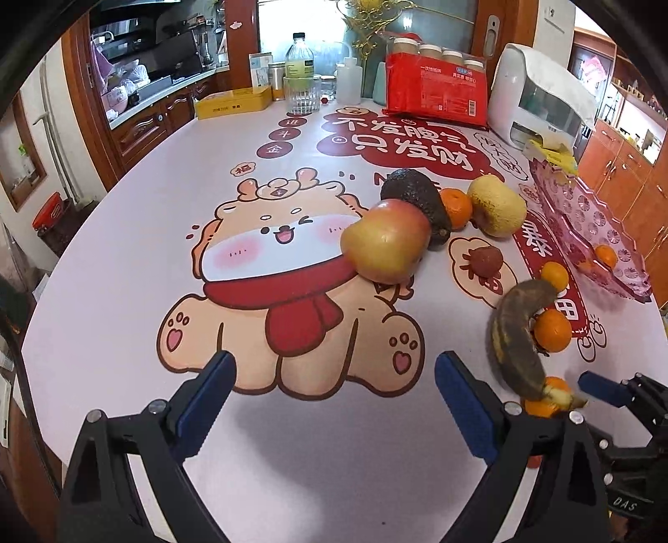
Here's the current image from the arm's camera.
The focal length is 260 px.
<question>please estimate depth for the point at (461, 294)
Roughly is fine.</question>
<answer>Roughly 20 centimetres</answer>
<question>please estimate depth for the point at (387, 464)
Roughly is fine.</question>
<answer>Roughly 13 centimetres</answer>
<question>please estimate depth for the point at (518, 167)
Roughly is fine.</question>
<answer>Roughly 39 centimetres</answer>
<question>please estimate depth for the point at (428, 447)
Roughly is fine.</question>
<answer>Roughly 13 centimetres</answer>
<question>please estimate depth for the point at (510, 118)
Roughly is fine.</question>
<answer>Roughly 41 centimetres</answer>
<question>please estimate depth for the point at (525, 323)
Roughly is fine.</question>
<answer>Roughly 15 centimetres</answer>
